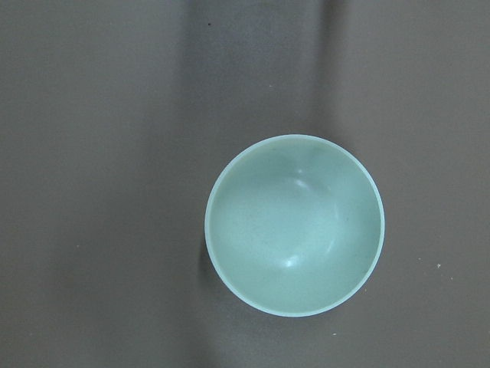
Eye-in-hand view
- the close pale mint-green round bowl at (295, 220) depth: 0.316 m
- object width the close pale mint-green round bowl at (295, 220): 0.134 m
